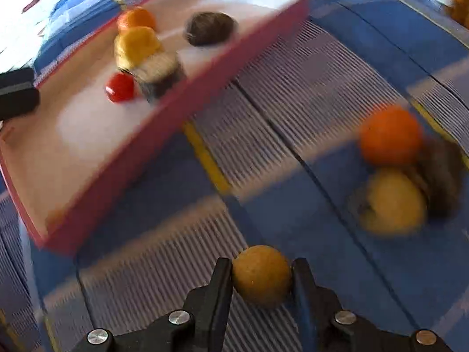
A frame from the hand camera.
What's the distance to the orange at pixel (390, 134) from the camera position? Answer in a sentence.

It's 132 mm away.

What's the distance to the small yellow fruit at pixel (261, 270) from the camera position? Answer in a sentence.

It's 105 mm away.

What's the distance to the pink-rimmed tray from the camera position? Answer in a sentence.

It's 176 mm away.

will need to grip the small yellow fruit at pixel (261, 270), how wide is it
Answer in a sentence.

That'd be about 24 mm.

